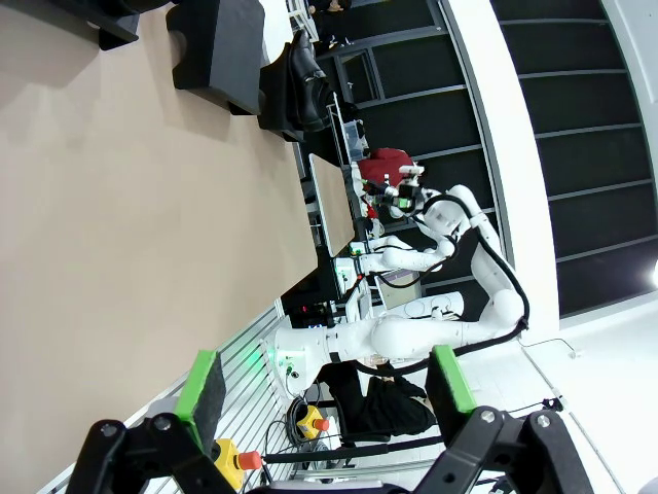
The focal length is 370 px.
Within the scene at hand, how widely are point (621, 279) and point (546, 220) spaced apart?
4.862ft

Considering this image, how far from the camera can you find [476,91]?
4.07 m

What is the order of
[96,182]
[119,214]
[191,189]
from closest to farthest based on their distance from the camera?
[96,182], [119,214], [191,189]

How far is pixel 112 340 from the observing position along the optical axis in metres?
0.32

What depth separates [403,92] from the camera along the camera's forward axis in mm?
4442

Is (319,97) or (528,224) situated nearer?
(319,97)

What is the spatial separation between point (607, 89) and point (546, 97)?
3.282 ft

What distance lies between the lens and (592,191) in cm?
385.6

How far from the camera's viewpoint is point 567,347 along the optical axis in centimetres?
363.2

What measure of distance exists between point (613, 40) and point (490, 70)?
6.811 feet

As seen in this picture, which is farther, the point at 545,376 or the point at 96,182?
the point at 545,376

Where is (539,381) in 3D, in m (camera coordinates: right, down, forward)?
(2.203, 1.341, 3.306)

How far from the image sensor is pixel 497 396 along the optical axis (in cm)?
335.4

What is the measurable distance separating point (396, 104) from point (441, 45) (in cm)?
103.9

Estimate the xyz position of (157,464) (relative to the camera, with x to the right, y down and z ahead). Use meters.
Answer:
(-0.053, 0.066, 0.095)

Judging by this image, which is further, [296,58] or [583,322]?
[583,322]

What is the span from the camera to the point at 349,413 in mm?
2384

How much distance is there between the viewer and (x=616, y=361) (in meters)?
2.99

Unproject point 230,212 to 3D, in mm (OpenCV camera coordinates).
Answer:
(-176, -73, 656)

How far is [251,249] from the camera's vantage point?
71.7 centimetres

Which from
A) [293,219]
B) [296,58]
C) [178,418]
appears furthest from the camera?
[293,219]

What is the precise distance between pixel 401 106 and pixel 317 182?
300.5 centimetres

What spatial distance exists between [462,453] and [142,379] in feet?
1.18
